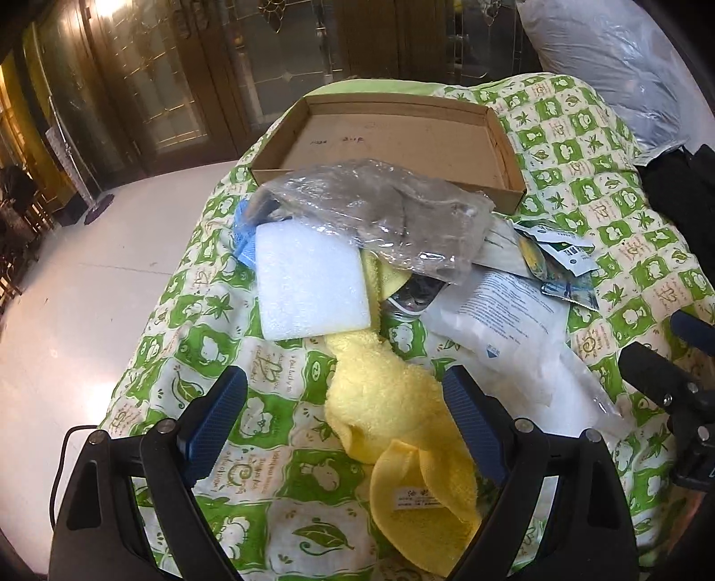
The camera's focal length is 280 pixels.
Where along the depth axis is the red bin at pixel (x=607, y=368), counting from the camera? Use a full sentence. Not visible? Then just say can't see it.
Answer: can't see it
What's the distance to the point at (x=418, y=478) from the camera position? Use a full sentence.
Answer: Along the camera's viewing axis, the point at (x=418, y=478) is 4.9 inches out.
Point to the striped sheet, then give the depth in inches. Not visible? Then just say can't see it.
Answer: can't see it
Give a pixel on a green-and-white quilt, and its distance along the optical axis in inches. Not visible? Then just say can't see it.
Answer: (x=201, y=349), 6.8 inches
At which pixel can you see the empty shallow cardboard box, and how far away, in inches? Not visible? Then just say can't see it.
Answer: (x=393, y=143), 12.4 inches
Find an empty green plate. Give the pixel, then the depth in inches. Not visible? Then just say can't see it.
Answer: can't see it
